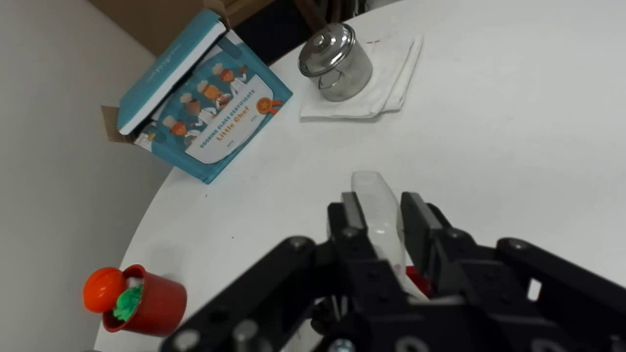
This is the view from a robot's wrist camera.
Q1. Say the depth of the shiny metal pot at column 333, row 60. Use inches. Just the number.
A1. 19.9

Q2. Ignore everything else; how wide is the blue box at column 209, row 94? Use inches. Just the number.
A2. 9.0

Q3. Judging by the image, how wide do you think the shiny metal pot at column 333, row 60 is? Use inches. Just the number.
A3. 4.5

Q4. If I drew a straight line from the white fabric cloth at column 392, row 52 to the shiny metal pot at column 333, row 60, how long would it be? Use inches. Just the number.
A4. 4.3

